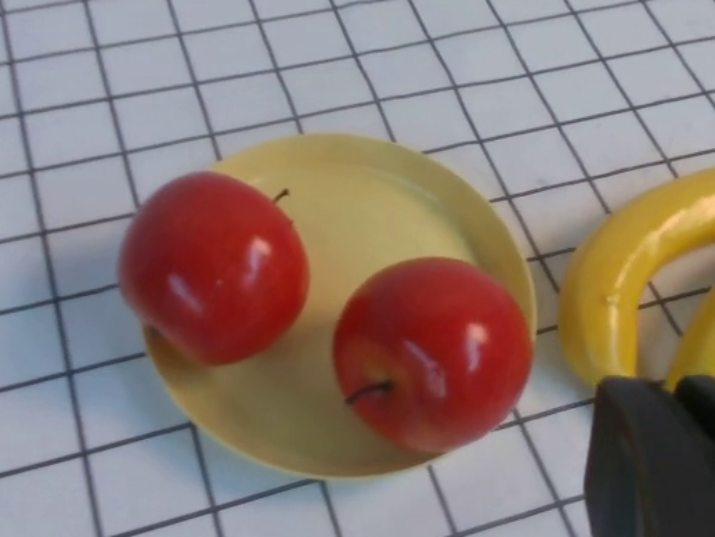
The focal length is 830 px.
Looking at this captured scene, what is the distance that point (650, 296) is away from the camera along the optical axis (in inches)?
16.60

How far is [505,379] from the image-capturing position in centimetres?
31.7

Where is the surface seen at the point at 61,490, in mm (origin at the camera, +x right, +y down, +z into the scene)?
(-126, 95, 357)

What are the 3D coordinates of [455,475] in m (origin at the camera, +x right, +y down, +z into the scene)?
(0.043, 0.091, 0.369)

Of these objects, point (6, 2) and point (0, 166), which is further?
point (6, 2)

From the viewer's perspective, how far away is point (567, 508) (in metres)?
0.36

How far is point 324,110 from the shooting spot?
471 millimetres

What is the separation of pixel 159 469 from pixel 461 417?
5.41 inches

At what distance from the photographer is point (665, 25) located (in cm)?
52.0

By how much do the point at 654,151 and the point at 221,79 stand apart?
0.25 m

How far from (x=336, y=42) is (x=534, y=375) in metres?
0.23

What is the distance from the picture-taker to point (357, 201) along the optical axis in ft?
1.43

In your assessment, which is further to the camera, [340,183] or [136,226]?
[340,183]

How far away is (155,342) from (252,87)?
17.3 centimetres

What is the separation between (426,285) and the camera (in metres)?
0.32

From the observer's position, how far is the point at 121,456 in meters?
0.37

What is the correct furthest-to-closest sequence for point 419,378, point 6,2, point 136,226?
point 6,2, point 136,226, point 419,378

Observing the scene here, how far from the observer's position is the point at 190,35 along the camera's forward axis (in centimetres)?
49.4

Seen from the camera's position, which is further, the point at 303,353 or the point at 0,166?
the point at 0,166

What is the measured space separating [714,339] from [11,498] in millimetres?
311

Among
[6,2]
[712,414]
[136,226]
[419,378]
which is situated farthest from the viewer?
[6,2]

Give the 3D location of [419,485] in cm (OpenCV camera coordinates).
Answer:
(2.7, 9.5, 36.6)

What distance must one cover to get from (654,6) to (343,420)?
0.34 meters
